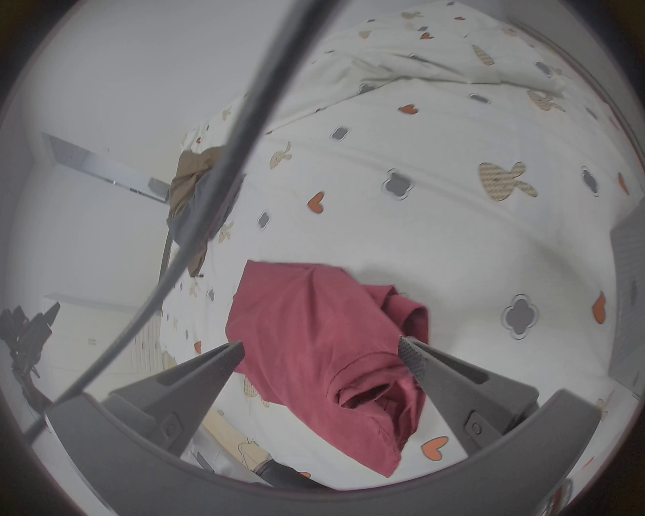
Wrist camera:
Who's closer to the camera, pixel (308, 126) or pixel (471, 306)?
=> Pixel (471, 306).
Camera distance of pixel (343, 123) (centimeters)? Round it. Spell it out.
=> Thirty-two centimetres.
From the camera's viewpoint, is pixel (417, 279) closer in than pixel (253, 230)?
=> Yes.
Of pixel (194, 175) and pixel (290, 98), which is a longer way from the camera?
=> Pixel (194, 175).
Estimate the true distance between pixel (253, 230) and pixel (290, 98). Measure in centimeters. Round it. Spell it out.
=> Forty centimetres.
